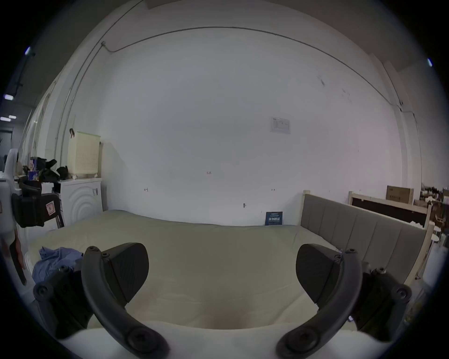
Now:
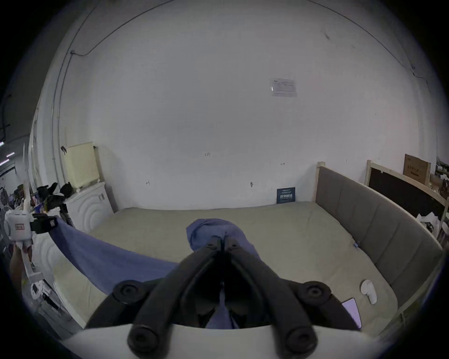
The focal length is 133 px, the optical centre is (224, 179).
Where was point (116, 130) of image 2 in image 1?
[126, 132]
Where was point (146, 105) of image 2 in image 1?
[160, 117]
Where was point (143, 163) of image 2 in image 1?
[144, 169]
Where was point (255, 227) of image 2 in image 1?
[246, 240]
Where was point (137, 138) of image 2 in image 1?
[145, 145]
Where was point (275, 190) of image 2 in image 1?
[264, 213]
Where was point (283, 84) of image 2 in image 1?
[280, 123]
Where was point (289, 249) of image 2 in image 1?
[279, 257]
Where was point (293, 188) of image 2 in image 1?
[281, 213]
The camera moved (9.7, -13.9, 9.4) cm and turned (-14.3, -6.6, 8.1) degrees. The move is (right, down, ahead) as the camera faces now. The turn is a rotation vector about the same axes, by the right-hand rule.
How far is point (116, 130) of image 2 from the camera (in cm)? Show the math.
Match in image 1: (126, 132)
Lens distortion: too large to triangulate
Depth by eye ≈ 103.2 cm
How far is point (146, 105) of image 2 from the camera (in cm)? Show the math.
Match in image 1: (160, 117)
Lens distortion: too large to triangulate
Depth by eye ≈ 95.4 cm
